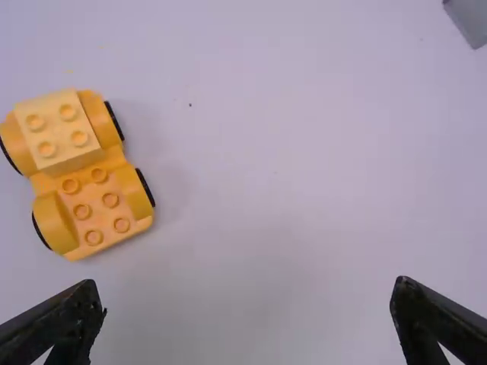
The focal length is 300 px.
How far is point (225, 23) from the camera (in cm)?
24.5
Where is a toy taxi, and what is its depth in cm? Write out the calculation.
Position in the image: (76, 171)
Edge pixels: (40, 97), (110, 246)
Span in pixels = sqrt((110 - 40)^2 + (246 - 97)^2) = 165 px
Real span ≈ 8.9 cm
Distance from the camera = focal length * real span / span in pixels = 300 * 8.9 / 165 = 16.2 cm
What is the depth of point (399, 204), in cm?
24.5
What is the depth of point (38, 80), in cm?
19.8
